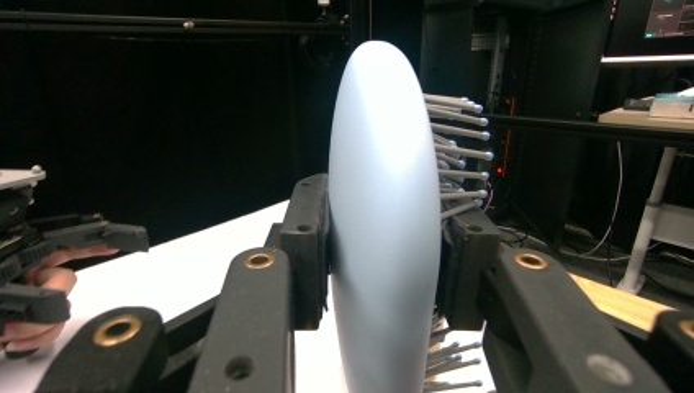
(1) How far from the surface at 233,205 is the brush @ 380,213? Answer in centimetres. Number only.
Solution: 132.6
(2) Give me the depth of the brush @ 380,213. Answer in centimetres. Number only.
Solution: 7.4
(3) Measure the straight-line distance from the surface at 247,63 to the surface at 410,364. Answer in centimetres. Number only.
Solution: 130.0
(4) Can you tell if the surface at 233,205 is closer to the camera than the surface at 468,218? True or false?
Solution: false
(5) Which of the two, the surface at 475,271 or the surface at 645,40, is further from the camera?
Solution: surface at 645,40
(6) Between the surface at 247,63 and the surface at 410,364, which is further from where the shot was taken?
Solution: surface at 247,63
